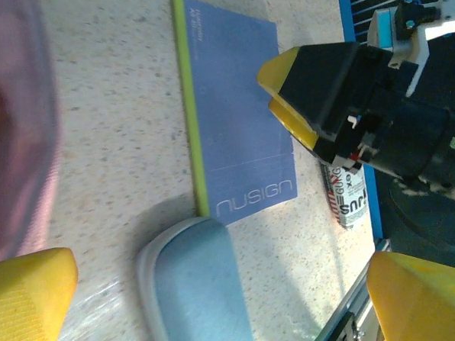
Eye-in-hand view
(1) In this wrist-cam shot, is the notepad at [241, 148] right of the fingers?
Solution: Yes.
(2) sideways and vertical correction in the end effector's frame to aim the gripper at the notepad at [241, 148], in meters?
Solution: Right: 0.02 meters, then down: 0.06 meters.
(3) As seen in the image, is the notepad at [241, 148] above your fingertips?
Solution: Yes.
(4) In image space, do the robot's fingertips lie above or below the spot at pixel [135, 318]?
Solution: Above.
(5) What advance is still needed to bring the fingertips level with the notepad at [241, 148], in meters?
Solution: 0.21 meters.
